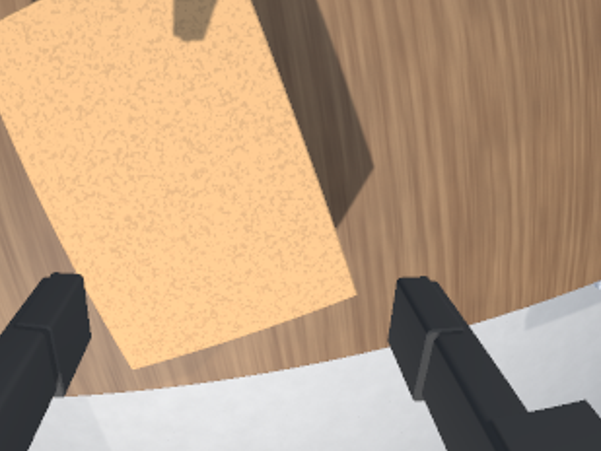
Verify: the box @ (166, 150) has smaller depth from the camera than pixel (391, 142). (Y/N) Y
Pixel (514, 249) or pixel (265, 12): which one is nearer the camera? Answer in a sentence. In this photo, of pixel (514, 249) and pixel (265, 12), the one closer to the camera is pixel (265, 12).
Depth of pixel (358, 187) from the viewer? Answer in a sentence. Looking through the camera, pixel (358, 187) is about 310 mm away.
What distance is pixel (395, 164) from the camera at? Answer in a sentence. As far as I can tell, pixel (395, 164) is 308 mm from the camera.
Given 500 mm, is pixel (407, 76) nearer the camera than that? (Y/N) Y
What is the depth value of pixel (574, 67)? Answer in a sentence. As far as I can tell, pixel (574, 67) is 303 mm from the camera.
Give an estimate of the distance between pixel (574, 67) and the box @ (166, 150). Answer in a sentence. From pixel (574, 67) to the box @ (166, 150) it is 270 mm.
